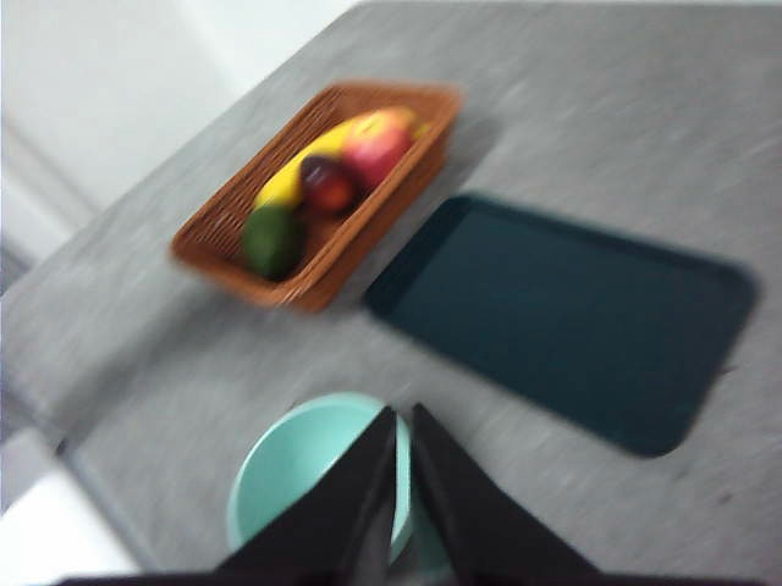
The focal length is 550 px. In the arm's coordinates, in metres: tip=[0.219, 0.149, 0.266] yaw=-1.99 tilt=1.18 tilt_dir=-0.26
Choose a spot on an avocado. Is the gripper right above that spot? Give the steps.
Avocado: at (271, 239)
Spot straight below the gripper: below the image
Error right in the image ~ -0.190 m
Error up in the image ~ 0.327 m
Image right, in the arm's axes = (cos(yaw), sin(yaw)) = (cos(-1.99), sin(-1.99)) = (-0.407, -0.913)
Image up, in the arm's axes = (-sin(yaw), cos(yaw)) = (0.913, -0.407)
Move = error right * image right + error up * image up = -0.190 * (-0.407, -0.913) + 0.327 * (0.913, -0.407) = (0.376, 0.040) m
Goal = tip + move = (0.219, 0.149) + (0.376, 0.040) = (0.595, 0.189) m
Distance to move = sqrt(0.376**2 + 0.040**2) = 0.378 m
Lined up (within 0.02 m)? 0.378 >= 0.02, so no
